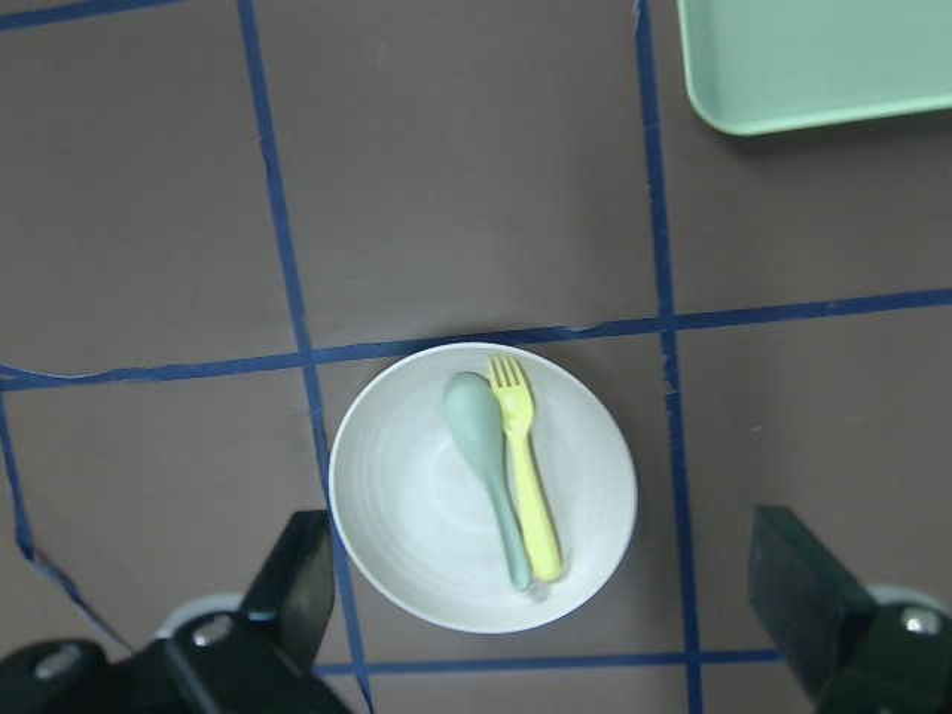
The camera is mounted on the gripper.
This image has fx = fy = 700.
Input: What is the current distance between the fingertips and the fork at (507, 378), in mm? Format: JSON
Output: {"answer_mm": 295}
